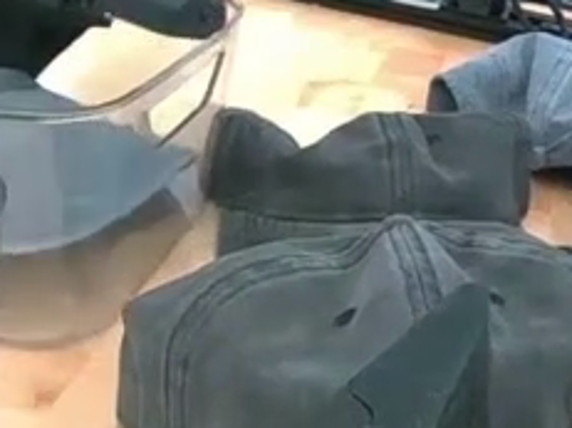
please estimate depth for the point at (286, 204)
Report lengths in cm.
38.6
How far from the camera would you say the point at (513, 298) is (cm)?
28.3
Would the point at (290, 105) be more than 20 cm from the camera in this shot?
Yes
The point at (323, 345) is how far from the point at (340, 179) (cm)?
12.7
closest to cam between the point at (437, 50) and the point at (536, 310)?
point at (536, 310)
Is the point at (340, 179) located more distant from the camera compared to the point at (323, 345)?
Yes
